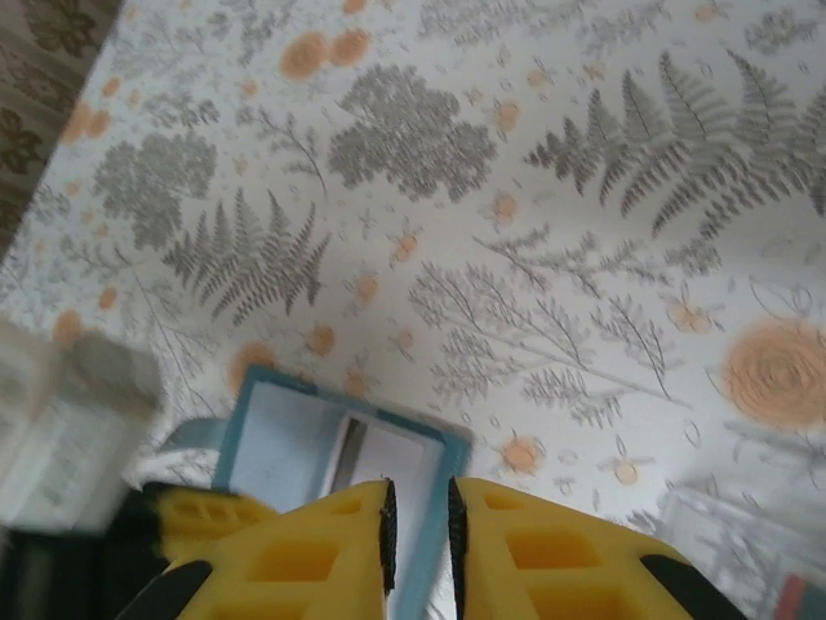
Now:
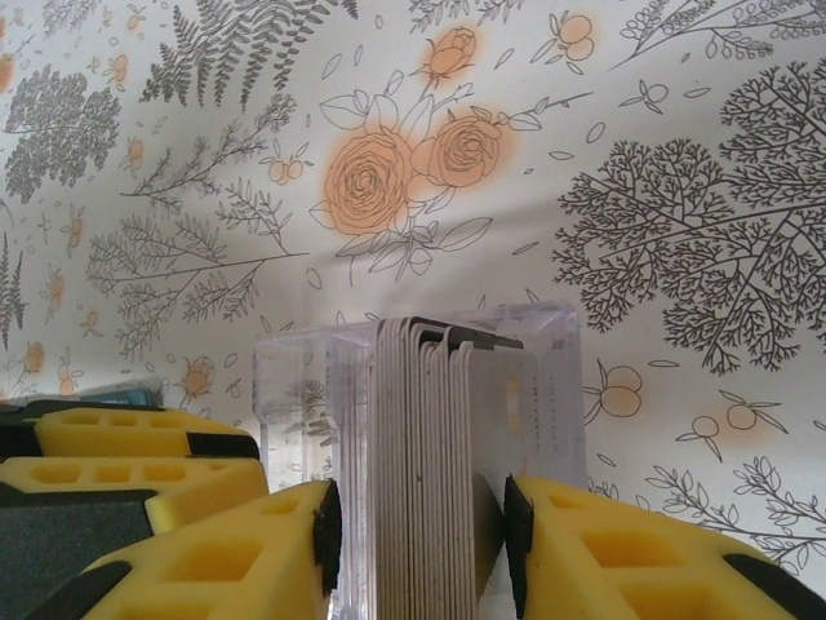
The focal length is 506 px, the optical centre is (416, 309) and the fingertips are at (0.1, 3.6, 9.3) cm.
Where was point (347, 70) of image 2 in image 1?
[794, 262]
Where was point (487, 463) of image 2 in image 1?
out of view
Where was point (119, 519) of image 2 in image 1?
out of view
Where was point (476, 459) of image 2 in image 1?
out of view
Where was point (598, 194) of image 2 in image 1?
out of view
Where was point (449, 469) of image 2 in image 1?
out of view
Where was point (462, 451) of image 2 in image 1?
out of view
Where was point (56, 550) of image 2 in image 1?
out of view
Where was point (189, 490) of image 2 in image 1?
out of view
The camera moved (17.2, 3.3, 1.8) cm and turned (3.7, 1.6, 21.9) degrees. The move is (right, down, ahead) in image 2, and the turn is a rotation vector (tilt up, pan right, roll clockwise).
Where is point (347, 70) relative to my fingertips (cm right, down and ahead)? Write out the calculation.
Same point in image 1: (794, 262)
Lens distortion: small
With the camera's turn undone = (794, 262) rotated by (-3.7, -1.6, -21.9) degrees = (731, 164)
Shift in x = 731 - 347 = 384 px
Pixels from centre = 731 - 416 = 315 px
Depth = (focal length * move right - pixels from centre * move ahead) / shift = (506 * 17.2 - 315 * 1.8) / 384 = (8703.2 - 567) / 384 = 8136.2 / 384 = 21.2 cm
Right of the camera = (x - centre x) * depth / focal length = (347 - 416) * 21.2 / 506 = -2.9 cm
Down from the camera = (y - centre y) * depth / focal length = (70 - 309) * 21.2 / 506 = -10.0 cm
Offset = (right, down, depth) - fingertips = (-2.9, -10.0, 21.2) - (0.1, 3.6, 9.3) = (-3.0, -13.6, 11.9) cm
Between the fingers? no
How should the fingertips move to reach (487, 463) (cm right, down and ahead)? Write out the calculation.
Same point in image 1: out of view, so can't triangulate
Depth ~ 9.6 cm
Right of the camera = (x - centre x) * depth / focal length = (487 - 416) * 9.6 / 506 = 1.3 cm
Down from the camera = (y - centre y) * depth / focal length = (463 - 309) * 9.6 / 506 = 2.9 cm
Offset = (right, down, depth) - fingertips = (1.3, 2.9, 9.6) - (0.1, 3.6, 9.3) = (1.2, -0.7, 0.3) cm
Between the fingers? yes
